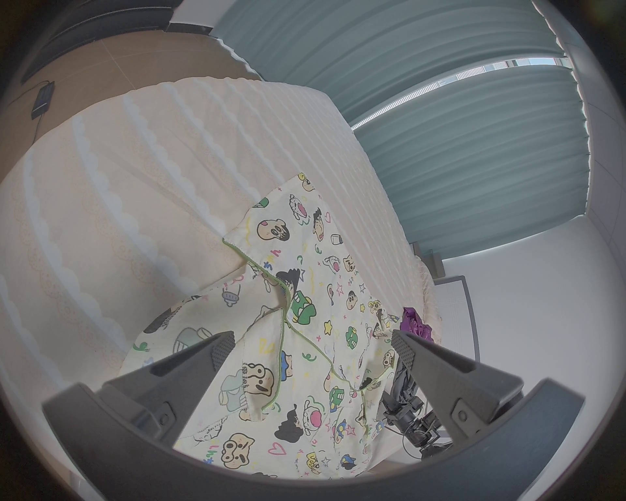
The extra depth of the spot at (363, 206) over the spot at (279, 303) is 372 mm.
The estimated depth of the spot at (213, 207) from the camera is 180 mm.
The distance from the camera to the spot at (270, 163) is 274 mm.
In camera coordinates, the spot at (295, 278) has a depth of 226 mm.
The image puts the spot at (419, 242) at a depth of 1729 mm.
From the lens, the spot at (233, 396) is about 131 mm away.
